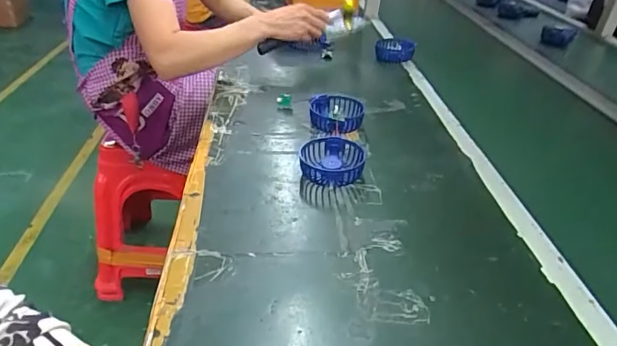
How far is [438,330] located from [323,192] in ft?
0.785

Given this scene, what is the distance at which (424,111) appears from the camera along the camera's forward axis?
0.801 m

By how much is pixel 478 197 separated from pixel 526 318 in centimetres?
18.6

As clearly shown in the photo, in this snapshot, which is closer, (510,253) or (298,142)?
(510,253)

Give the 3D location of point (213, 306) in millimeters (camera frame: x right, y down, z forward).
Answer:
(-90, 127, 445)

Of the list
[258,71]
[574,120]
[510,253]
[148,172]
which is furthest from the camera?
[574,120]

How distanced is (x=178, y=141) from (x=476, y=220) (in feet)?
2.359

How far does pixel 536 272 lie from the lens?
488 mm

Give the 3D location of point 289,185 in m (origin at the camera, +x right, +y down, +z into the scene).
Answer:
(-0.025, 0.017, 0.618)

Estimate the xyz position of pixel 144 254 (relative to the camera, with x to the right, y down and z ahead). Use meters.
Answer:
(-0.429, 0.213, 1.223)

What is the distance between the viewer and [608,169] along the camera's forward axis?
154.7cm

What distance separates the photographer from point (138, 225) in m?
1.529

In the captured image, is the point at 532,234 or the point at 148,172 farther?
the point at 148,172

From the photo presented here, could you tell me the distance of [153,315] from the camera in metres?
0.434

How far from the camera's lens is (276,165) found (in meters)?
0.648

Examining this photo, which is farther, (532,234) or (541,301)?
(532,234)

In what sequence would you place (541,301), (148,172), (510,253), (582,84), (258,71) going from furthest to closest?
1. (582,84)
2. (148,172)
3. (258,71)
4. (510,253)
5. (541,301)

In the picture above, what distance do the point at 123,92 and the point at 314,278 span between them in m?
0.720

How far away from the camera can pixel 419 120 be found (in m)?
0.771

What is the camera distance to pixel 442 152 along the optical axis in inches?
26.62

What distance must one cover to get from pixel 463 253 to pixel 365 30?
86.6cm

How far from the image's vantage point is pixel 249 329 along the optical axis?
42.4 centimetres

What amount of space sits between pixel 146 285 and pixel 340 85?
2.905 feet
